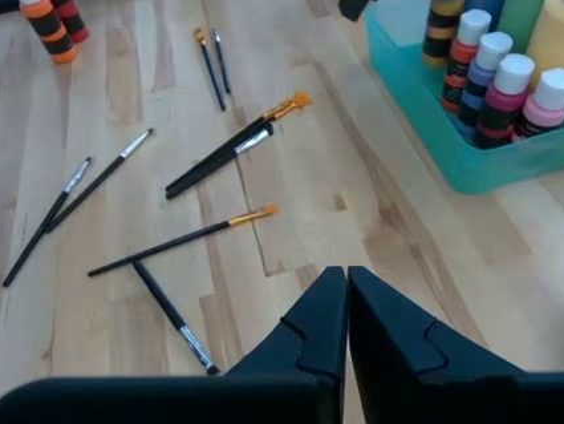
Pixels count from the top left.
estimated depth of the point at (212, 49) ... 22.1 inches
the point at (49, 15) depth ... 21.4 inches
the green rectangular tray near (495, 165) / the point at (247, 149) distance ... 9.4 inches
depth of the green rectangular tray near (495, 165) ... 13.8 inches
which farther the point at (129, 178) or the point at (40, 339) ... the point at (129, 178)
